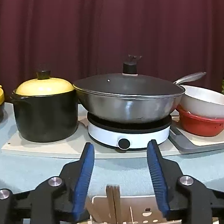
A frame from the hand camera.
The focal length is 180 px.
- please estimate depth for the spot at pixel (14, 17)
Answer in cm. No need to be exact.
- I'd say 71 cm.
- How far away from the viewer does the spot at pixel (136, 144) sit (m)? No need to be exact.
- About 0.44 m.
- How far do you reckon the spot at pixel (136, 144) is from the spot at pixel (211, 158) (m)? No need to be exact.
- 0.24 m
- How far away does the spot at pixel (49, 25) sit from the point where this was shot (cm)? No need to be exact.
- 77 cm or so.
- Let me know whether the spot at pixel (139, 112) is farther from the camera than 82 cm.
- No.
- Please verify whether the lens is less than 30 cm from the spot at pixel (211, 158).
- No.
